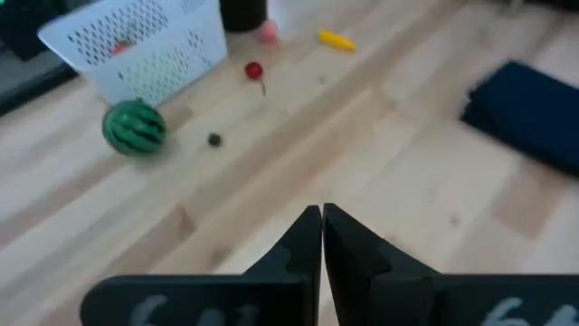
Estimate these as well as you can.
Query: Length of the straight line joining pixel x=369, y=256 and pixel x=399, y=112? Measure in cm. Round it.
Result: 31 cm.
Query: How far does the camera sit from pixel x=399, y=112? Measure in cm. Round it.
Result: 34 cm.
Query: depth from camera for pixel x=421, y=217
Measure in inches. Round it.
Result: 10 in.
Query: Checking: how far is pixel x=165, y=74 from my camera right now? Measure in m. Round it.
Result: 0.37 m.
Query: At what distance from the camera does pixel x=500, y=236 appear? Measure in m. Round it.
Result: 0.25 m.
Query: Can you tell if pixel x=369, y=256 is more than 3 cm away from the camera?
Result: Yes.
